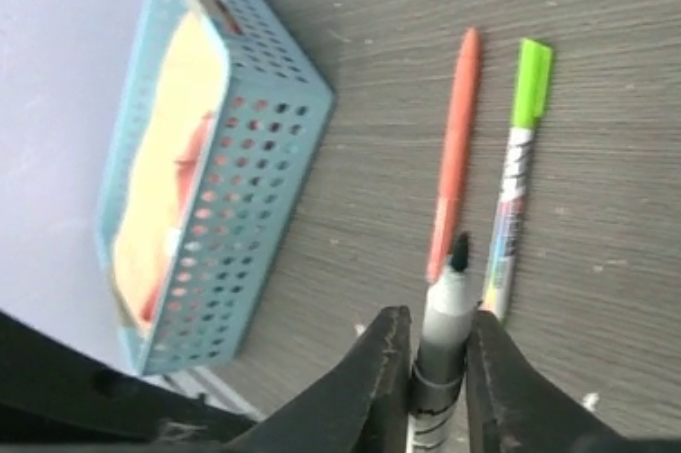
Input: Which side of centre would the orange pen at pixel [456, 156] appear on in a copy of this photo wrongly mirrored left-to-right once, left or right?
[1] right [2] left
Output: 2
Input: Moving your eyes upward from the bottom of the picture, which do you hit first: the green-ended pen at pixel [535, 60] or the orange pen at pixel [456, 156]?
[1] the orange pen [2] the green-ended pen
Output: 1
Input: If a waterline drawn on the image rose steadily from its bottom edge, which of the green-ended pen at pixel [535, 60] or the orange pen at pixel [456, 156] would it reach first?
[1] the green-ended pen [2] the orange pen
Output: 2
